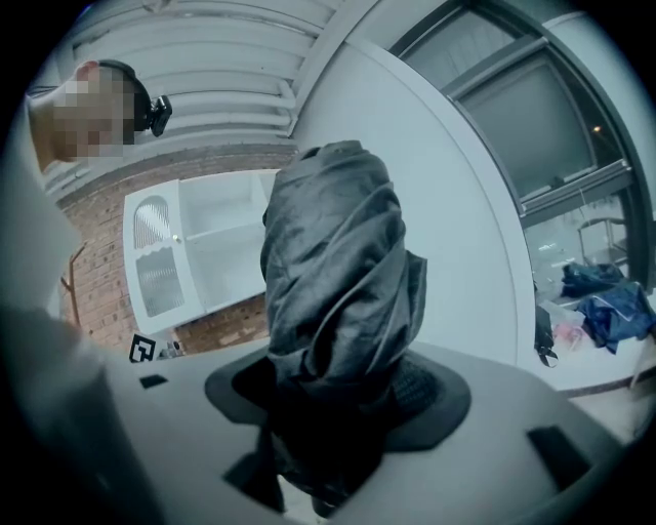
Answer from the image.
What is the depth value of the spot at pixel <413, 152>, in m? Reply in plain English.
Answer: The distance between the lens and the spot at pixel <413, 152> is 0.616 m.
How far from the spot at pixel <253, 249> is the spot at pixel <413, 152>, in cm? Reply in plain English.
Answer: As the crow flies, the spot at pixel <413, 152> to the spot at pixel <253, 249> is 100.5 cm.
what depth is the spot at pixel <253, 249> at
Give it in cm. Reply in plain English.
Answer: The spot at pixel <253, 249> appears at a camera distance of 84.9 cm.
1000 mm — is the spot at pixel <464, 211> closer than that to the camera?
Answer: Yes
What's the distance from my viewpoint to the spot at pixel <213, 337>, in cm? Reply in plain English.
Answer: Measured from the camera, the spot at pixel <213, 337> is 67.1 cm away.
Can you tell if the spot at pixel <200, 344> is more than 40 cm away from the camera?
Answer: Yes
